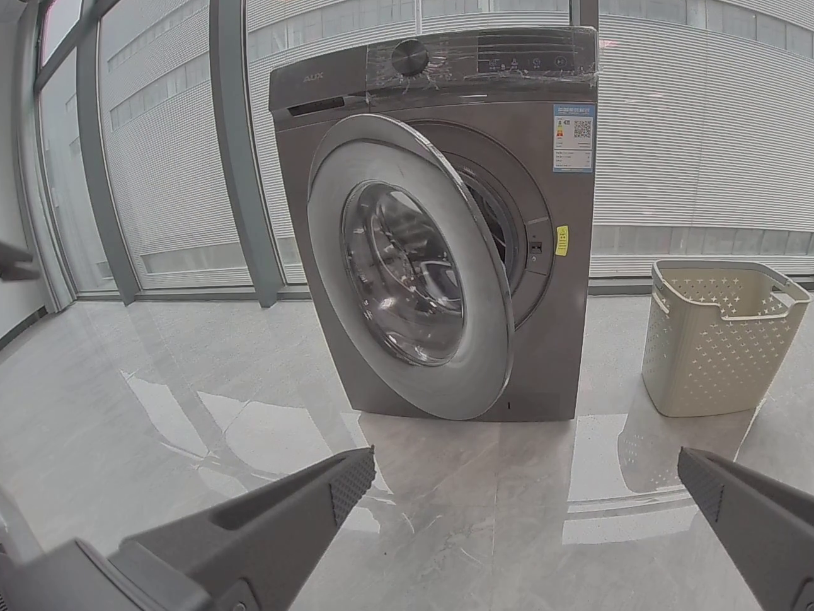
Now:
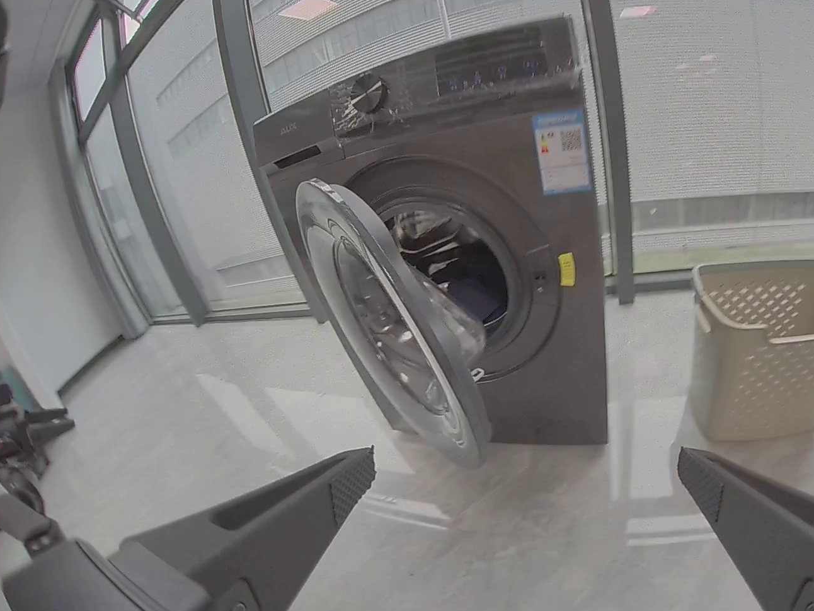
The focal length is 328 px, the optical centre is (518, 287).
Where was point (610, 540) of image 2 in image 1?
[585, 504]
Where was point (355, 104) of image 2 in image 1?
[394, 65]
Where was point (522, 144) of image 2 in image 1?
[542, 125]
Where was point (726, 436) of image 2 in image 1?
[678, 412]
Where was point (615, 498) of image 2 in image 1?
[583, 469]
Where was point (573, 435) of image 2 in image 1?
[543, 410]
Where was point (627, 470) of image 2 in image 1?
[593, 442]
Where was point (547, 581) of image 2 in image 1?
[530, 547]
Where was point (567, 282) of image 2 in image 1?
[560, 252]
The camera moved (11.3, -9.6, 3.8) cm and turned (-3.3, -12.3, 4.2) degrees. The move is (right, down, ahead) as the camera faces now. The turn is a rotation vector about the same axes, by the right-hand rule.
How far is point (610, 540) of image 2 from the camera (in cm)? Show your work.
Same point in image 1: (585, 504)
Lens distortion: too large to triangulate
Depth ≈ 52.2 cm
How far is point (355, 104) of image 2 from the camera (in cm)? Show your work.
Same point in image 1: (394, 65)
Lens distortion: too large to triangulate
Depth ≈ 41.2 cm
